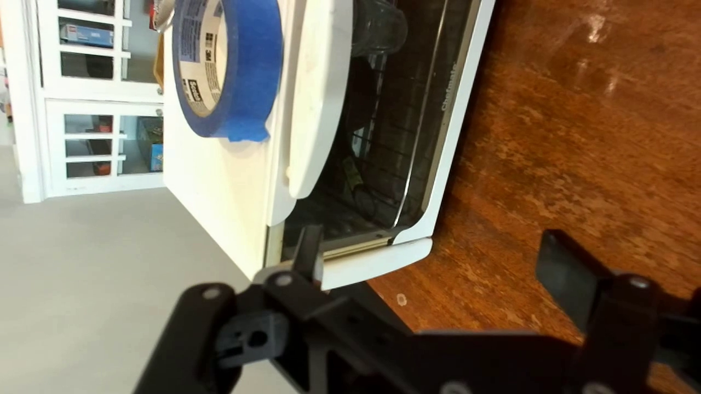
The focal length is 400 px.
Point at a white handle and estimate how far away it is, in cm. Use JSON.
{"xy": [327, 28], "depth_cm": 19.7}
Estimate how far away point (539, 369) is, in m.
0.085
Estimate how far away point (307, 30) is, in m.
0.206
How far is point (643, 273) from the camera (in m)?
0.277
